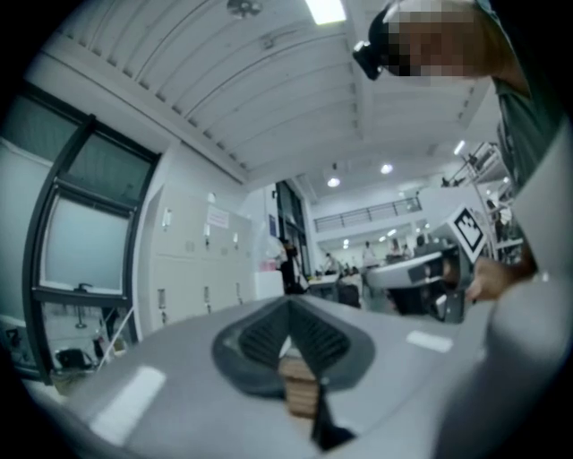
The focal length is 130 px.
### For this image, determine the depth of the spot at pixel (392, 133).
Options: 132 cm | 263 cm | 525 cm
132 cm

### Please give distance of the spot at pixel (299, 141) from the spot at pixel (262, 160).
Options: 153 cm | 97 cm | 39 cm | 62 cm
62 cm

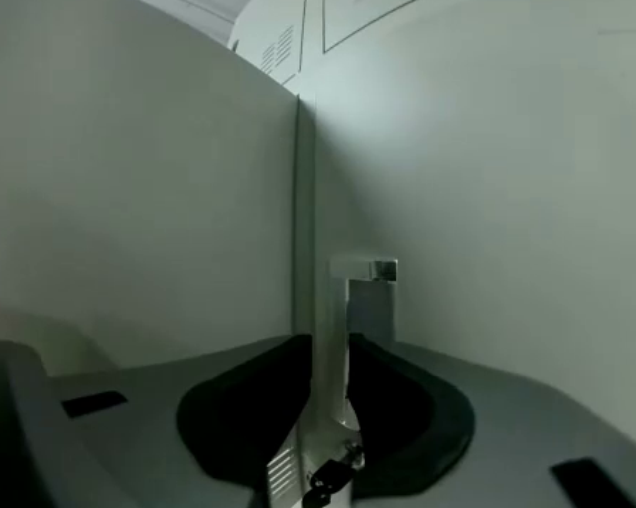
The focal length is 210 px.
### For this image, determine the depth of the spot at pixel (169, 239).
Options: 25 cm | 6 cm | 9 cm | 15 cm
9 cm

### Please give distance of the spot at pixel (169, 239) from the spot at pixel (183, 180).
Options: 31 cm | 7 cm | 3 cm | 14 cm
3 cm

